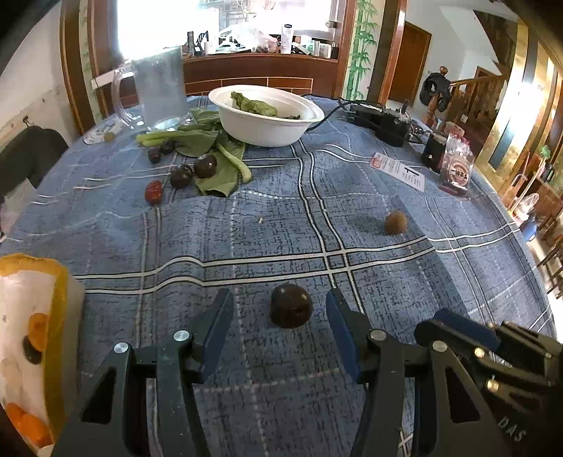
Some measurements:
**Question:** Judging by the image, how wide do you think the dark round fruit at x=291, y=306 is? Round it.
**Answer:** 1 inch

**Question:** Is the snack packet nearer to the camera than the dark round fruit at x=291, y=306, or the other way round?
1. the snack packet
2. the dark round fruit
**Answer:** 2

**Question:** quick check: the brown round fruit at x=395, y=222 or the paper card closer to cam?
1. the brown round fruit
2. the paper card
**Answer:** 1

